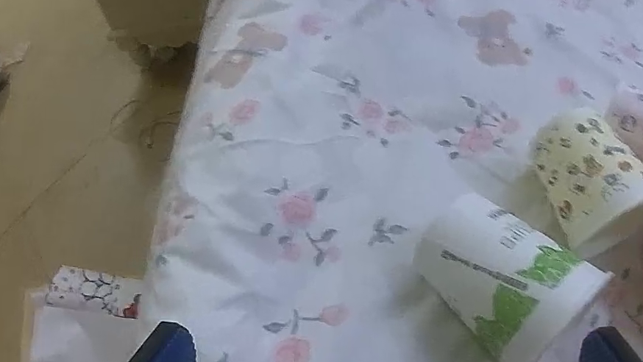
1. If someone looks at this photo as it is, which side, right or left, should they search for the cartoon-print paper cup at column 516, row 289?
right
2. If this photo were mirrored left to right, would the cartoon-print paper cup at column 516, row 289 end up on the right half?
no
